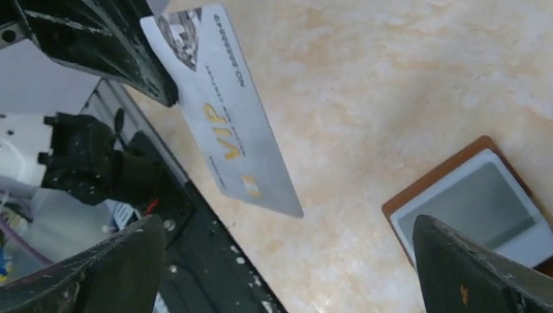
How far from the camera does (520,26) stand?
34.7 centimetres

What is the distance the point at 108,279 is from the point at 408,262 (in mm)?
290

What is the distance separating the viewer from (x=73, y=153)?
0.492 metres

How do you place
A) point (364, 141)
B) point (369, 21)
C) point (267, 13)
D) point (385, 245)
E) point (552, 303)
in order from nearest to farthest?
1. point (552, 303)
2. point (385, 245)
3. point (364, 141)
4. point (369, 21)
5. point (267, 13)

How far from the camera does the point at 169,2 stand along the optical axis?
74.3cm

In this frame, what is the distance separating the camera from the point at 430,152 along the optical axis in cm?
36.6

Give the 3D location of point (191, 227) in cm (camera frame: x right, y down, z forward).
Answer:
(-9.9, 8.4, 53.3)

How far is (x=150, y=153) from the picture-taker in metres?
0.629

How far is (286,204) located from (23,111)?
743 mm

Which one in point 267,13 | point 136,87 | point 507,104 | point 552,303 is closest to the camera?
point 552,303

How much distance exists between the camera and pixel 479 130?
0.344m

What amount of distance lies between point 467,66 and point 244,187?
0.853 ft

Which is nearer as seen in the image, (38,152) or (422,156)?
(422,156)

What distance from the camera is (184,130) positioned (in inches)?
23.85

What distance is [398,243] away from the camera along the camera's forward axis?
0.361 meters

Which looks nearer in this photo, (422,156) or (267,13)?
(422,156)

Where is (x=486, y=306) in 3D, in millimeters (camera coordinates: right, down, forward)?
(44, 31, 90)

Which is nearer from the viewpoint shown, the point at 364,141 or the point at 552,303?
the point at 552,303

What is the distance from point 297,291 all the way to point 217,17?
32.0 cm

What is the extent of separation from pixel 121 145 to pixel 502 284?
664mm

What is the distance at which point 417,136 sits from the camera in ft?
1.240

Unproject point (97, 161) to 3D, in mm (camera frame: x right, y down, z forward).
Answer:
(-198, 6, 506)

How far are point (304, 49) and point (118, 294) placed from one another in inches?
16.78
